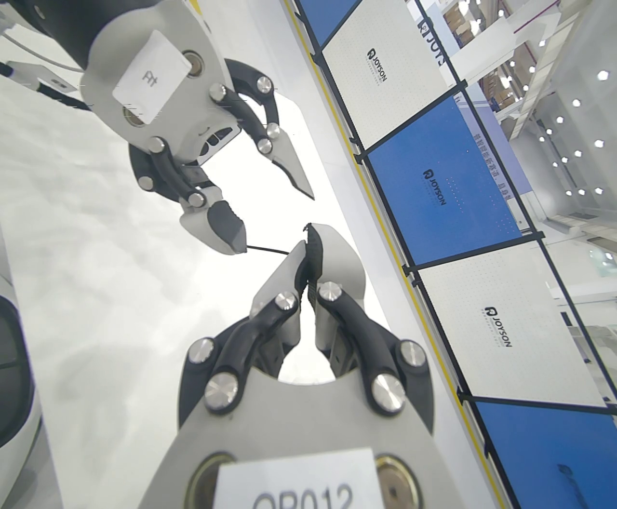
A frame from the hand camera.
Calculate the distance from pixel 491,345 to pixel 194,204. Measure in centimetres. About 239 cm apart.
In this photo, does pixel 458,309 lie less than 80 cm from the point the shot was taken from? No.
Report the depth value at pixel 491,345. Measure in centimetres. It's 177 cm away.
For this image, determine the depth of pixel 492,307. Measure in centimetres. It's about 175 cm away.
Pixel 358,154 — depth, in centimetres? The depth is 244 cm.
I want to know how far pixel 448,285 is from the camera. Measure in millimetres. It's roughly 1942 mm from the lens.
